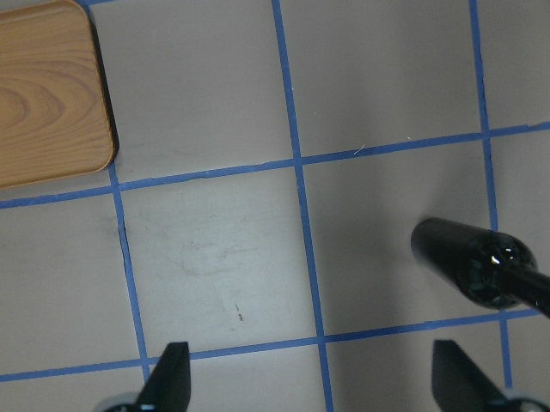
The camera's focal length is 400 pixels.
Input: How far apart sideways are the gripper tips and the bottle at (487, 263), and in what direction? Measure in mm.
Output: Best guess: 173 mm to the right.
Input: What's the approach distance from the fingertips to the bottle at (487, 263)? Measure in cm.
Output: It's 19.0 cm.
